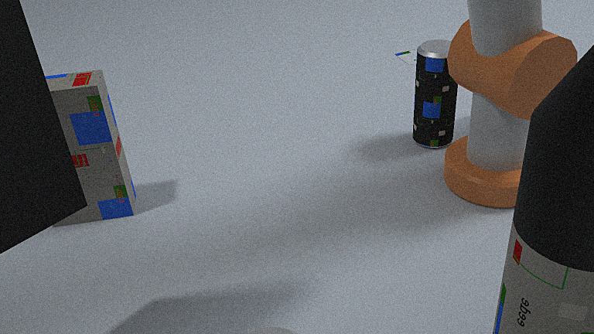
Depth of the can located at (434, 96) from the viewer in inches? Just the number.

28.6

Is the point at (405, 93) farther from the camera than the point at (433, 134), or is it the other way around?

point at (405, 93)

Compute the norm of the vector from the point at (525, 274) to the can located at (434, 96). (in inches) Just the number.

14.7

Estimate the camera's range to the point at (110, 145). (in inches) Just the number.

25.2

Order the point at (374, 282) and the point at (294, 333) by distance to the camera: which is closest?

point at (294, 333)

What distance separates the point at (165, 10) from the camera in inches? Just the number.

52.5

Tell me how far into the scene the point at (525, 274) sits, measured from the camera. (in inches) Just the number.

15.4

